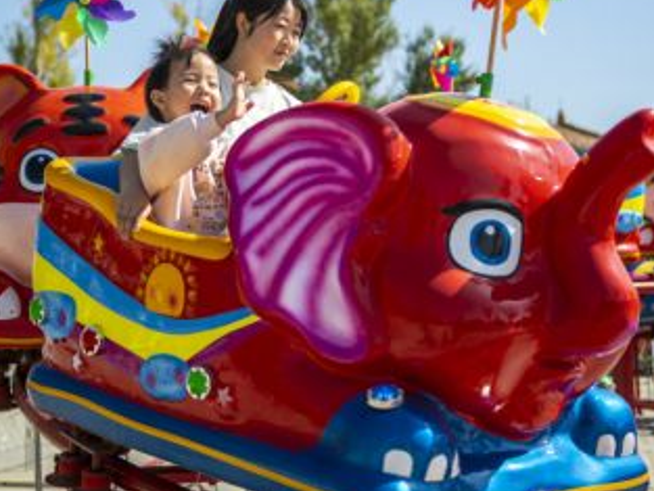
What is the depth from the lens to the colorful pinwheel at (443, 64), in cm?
475.0
